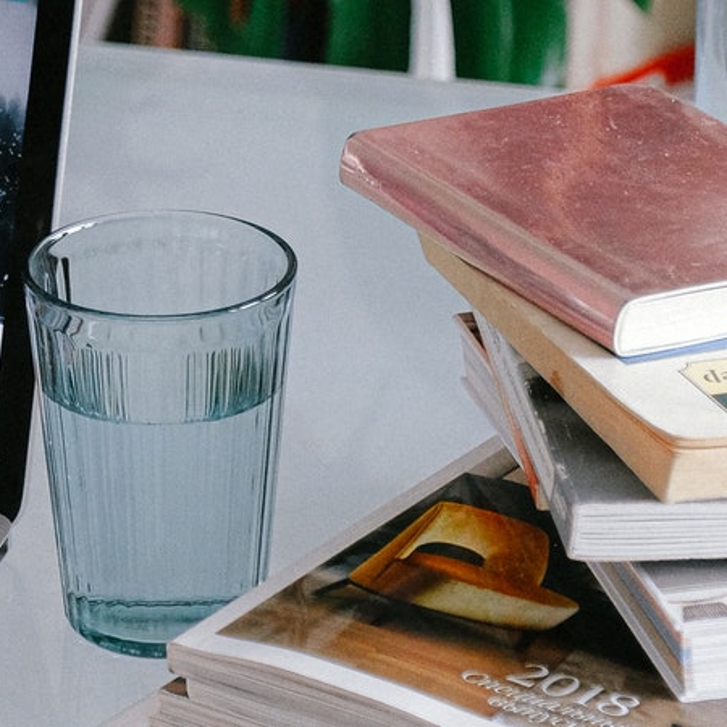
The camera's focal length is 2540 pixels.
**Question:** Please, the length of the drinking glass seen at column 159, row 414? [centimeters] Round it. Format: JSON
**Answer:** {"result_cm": 13}

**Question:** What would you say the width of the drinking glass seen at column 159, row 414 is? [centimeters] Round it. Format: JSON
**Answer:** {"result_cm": 7}

